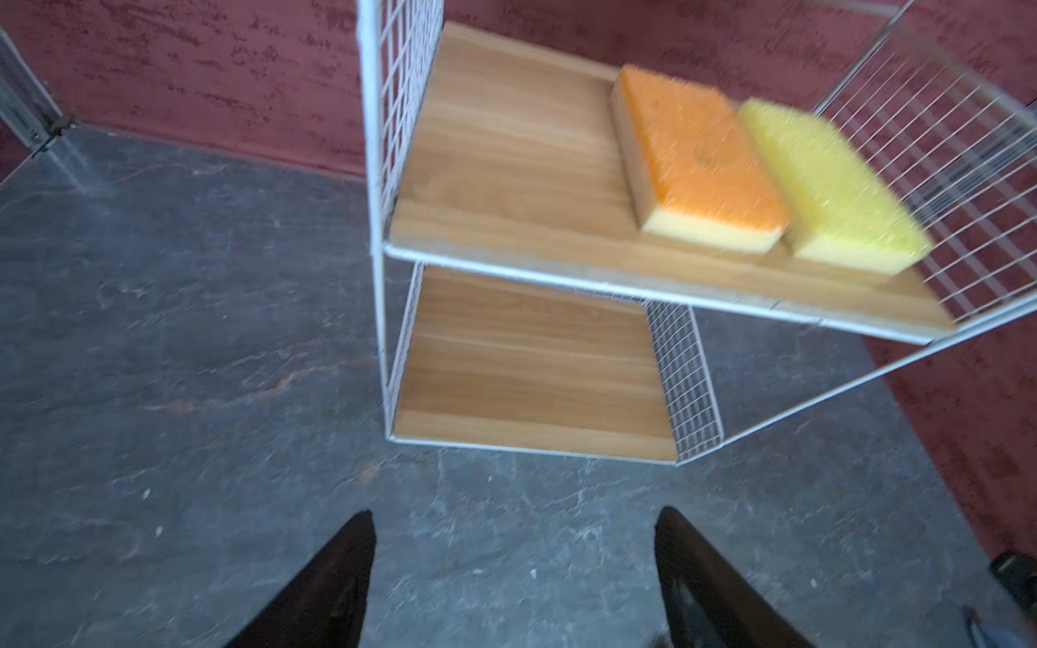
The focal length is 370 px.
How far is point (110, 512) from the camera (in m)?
0.27
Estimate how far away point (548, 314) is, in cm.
44.1
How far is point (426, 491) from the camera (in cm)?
32.4
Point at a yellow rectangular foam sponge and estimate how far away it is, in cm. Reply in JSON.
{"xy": [851, 228], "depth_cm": 18.4}
